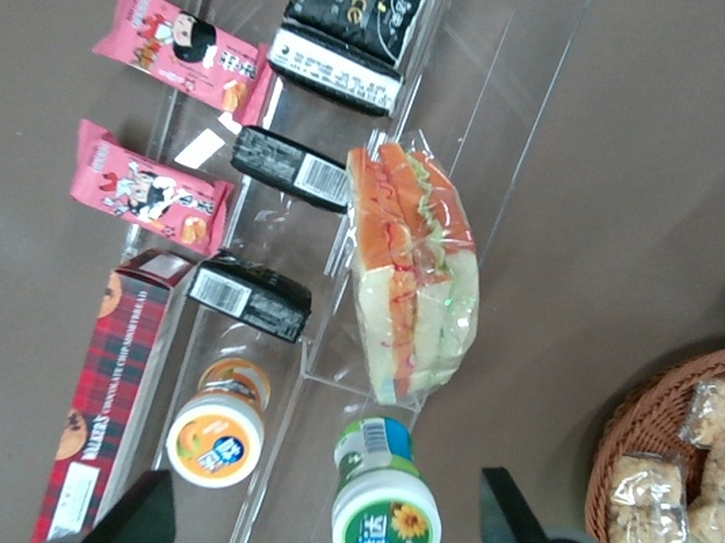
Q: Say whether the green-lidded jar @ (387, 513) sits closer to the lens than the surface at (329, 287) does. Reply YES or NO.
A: YES
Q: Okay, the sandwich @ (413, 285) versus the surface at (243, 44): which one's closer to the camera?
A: sandwich @ (413, 285)
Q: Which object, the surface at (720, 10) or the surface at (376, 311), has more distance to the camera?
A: surface at (720, 10)
